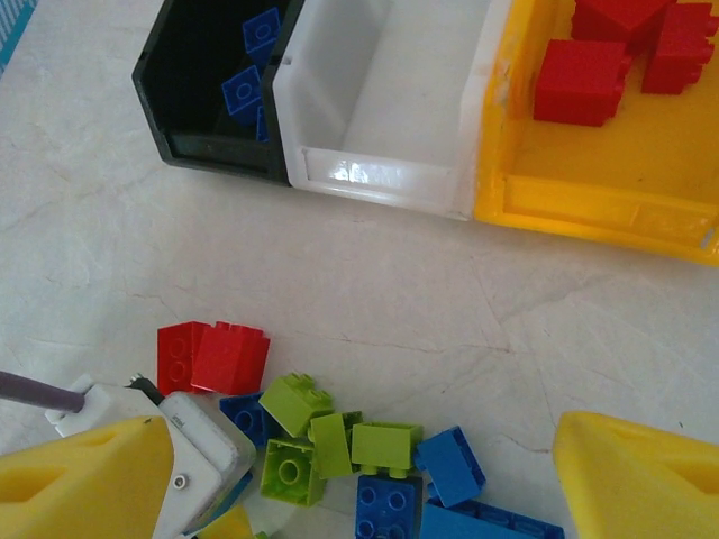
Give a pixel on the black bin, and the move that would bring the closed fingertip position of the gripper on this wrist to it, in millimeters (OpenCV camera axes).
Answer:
(191,107), offset (-127, -161, 245)

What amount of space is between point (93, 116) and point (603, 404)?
495 mm

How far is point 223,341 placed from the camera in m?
0.28

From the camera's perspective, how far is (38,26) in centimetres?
51.8

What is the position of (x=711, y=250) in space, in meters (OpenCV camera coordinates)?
(0.159, -0.009, 0.194)

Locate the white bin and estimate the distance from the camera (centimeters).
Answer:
[382,107], 31.2 centimeters

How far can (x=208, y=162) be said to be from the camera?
1.049 feet

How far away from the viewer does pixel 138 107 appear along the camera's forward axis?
16.33 inches

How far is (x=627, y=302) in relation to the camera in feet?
0.76

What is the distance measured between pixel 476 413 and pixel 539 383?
0.04 metres

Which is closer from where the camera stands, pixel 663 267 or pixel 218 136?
pixel 663 267

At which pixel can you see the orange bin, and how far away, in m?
(607, 168), 0.248 m

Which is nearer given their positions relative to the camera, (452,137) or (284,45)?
(284,45)

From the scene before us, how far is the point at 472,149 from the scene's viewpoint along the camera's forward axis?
0.712 ft

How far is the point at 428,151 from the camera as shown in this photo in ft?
0.96

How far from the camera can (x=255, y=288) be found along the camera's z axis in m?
0.32

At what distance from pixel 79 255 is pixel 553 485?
1.334 feet

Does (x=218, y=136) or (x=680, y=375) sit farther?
(x=218, y=136)

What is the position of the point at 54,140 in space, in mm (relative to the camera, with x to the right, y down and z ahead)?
(-309, -134, 450)

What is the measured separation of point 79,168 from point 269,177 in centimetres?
24.8
